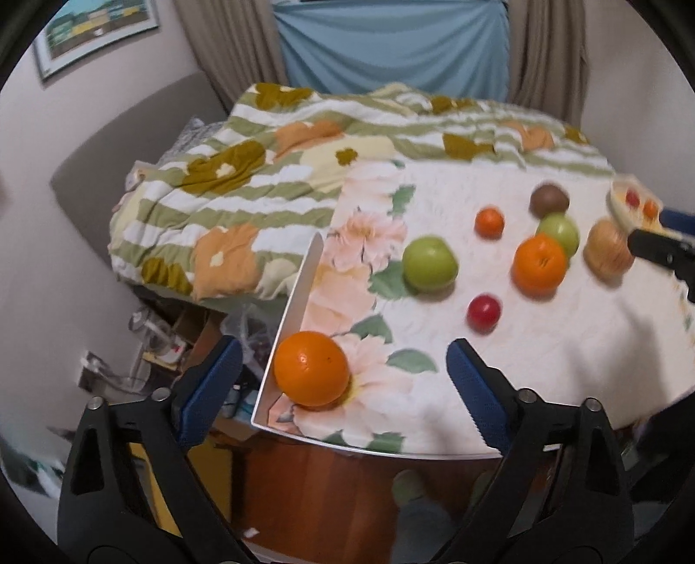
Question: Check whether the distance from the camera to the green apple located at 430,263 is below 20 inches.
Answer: yes

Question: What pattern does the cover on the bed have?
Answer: It has green and white stripes with orange and mustard flowers.

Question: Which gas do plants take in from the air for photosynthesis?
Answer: Carbon dioxide

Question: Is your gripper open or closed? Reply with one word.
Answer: Open

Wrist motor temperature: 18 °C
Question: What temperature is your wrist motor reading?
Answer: 18 °C

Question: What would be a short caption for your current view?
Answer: Fruit on a floral table beside a bed

